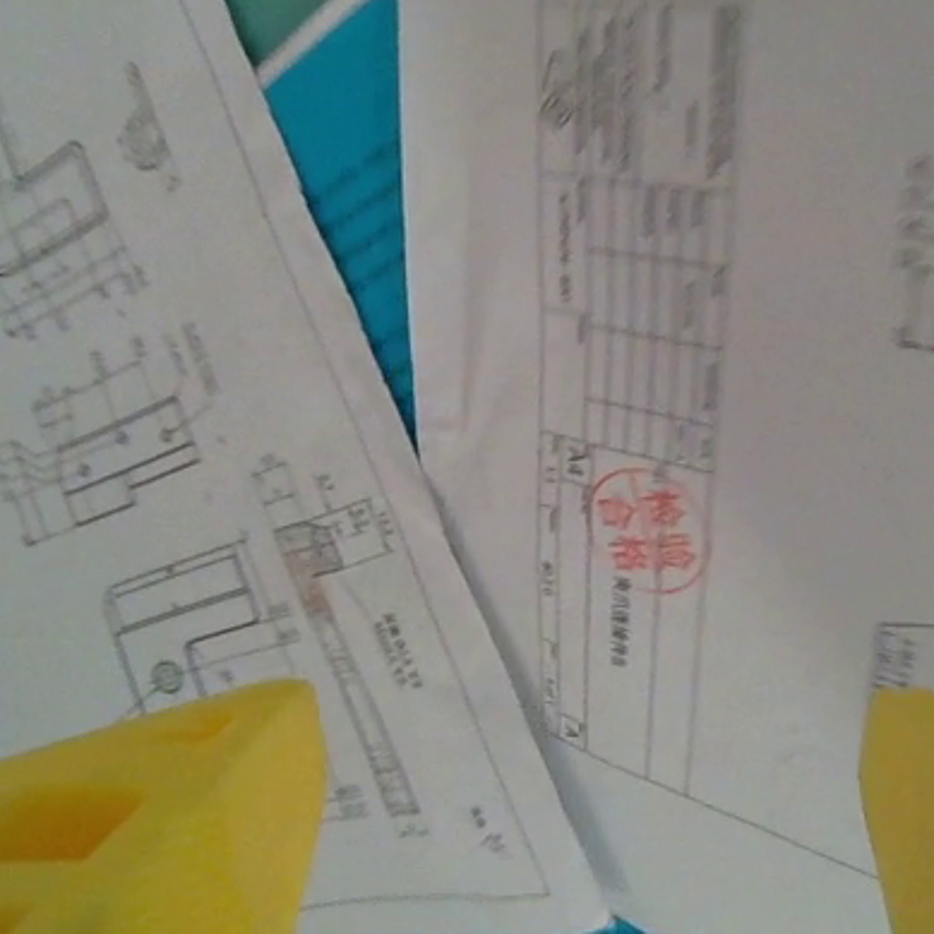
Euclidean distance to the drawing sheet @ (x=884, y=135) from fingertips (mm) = 91
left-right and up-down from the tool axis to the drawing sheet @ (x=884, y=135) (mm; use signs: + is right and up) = (41, 45)
